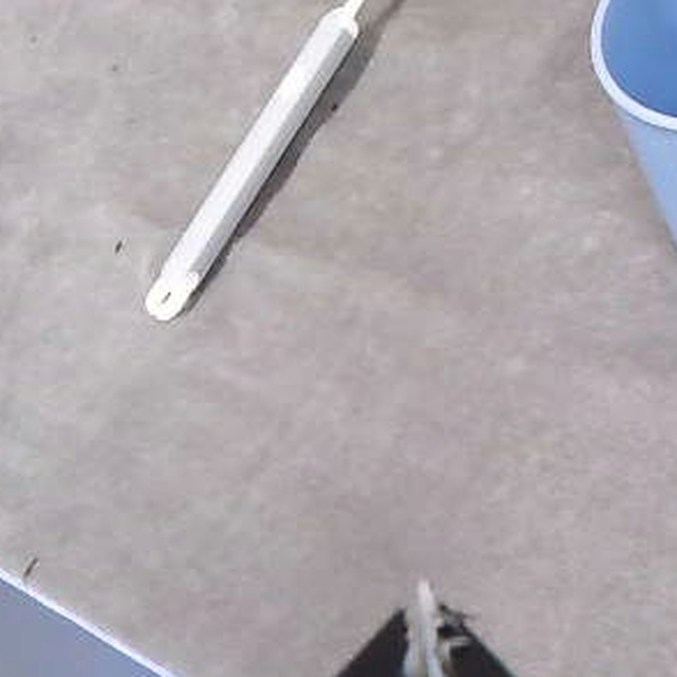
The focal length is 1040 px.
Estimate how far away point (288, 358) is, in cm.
42.7
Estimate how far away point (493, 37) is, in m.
0.467
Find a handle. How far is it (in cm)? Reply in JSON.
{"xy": [328, 47], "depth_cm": 48.3}
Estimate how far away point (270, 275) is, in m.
0.449
